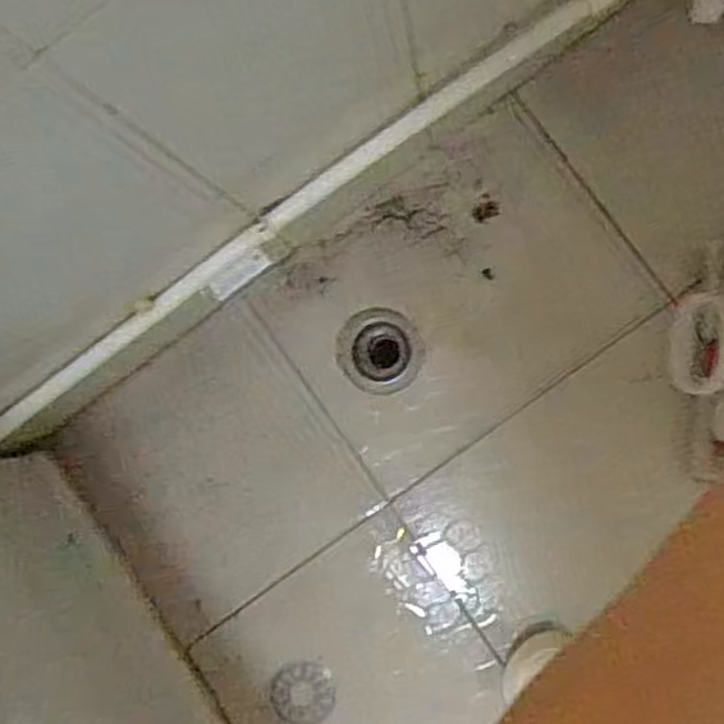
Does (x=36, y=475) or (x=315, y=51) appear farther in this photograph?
(x=36, y=475)

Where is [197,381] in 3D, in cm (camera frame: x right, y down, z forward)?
(-20.1, 2.4, 100.6)

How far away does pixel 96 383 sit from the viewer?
37.72 inches

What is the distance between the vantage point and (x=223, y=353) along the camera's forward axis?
3.293 ft

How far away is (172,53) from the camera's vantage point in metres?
0.70

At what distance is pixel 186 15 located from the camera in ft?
2.31

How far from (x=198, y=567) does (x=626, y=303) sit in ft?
1.99

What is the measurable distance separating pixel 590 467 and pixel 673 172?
1.197ft

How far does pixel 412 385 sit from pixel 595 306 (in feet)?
0.78

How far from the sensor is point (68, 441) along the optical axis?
951 millimetres

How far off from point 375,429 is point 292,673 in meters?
0.31

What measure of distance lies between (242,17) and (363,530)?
578 millimetres

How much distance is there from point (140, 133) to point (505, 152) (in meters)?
0.43

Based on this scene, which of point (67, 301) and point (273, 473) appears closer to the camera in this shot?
point (67, 301)

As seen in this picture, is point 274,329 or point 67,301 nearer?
point 67,301

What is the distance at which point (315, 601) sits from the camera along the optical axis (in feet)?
3.24

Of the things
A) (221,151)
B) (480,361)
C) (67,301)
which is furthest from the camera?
(480,361)

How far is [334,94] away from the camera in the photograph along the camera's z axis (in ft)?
2.59

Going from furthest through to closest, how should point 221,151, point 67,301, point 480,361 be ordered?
point 480,361, point 67,301, point 221,151

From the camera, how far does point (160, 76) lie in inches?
27.59

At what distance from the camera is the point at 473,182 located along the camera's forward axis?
0.95 m

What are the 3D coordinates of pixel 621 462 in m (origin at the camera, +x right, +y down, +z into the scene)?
(0.314, 0.122, 0.987)

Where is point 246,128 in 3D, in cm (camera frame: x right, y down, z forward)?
(-10.7, -21.6, 75.7)
